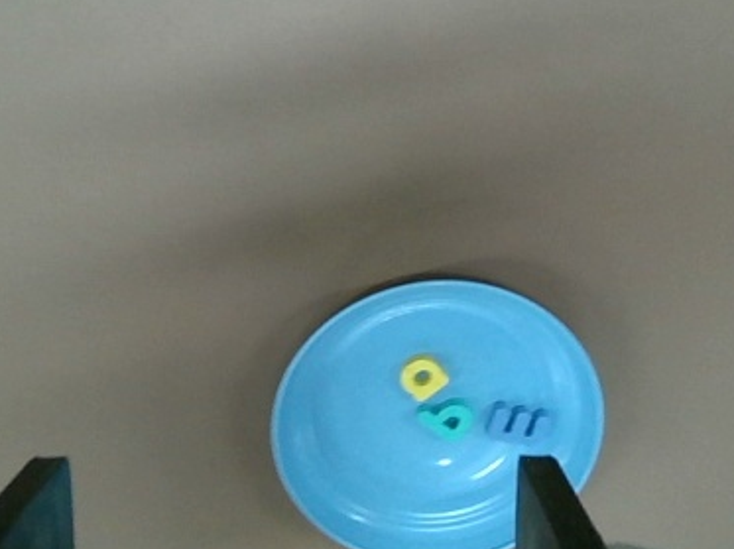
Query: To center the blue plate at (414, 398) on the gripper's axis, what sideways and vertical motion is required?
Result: 5.3 centimeters to the right / 9.5 centimeters down
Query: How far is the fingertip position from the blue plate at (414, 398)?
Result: ~31.8 centimeters
